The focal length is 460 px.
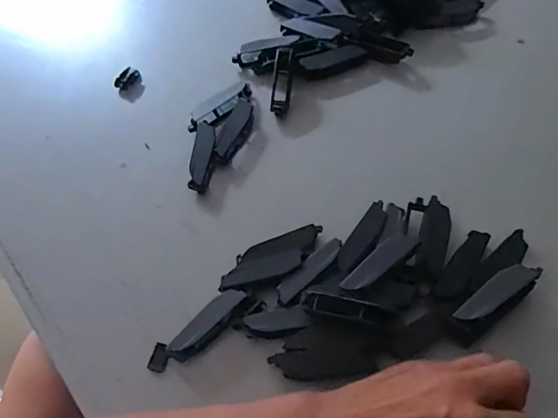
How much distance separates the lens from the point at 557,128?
0.432 metres

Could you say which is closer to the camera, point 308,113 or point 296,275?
point 296,275

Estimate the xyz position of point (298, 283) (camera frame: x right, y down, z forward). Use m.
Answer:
(0.015, 0.057, 0.351)

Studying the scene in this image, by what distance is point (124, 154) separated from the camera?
1.453 ft

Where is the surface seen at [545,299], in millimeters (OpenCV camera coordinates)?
(202, 69, 350)

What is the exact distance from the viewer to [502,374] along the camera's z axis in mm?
266

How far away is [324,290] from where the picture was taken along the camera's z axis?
0.335m

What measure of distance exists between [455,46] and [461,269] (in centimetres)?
25.8

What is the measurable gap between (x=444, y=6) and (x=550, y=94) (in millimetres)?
149

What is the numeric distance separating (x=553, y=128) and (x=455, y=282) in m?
0.197

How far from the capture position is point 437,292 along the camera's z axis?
342 millimetres

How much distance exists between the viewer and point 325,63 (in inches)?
18.57

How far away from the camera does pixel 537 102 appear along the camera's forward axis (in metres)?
0.448

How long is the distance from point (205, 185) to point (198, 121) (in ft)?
0.226

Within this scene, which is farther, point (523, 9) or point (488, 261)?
point (523, 9)

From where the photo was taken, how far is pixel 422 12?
19.94 inches

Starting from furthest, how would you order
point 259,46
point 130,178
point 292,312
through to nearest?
point 259,46 > point 130,178 > point 292,312

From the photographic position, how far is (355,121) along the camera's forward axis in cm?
44.3

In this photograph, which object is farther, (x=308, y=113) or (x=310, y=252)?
(x=308, y=113)

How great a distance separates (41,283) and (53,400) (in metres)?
0.093

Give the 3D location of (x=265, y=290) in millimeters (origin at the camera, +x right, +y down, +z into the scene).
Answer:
(-10, 63, 353)

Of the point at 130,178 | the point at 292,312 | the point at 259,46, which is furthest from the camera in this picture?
the point at 259,46

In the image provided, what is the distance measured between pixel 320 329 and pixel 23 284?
0.247m
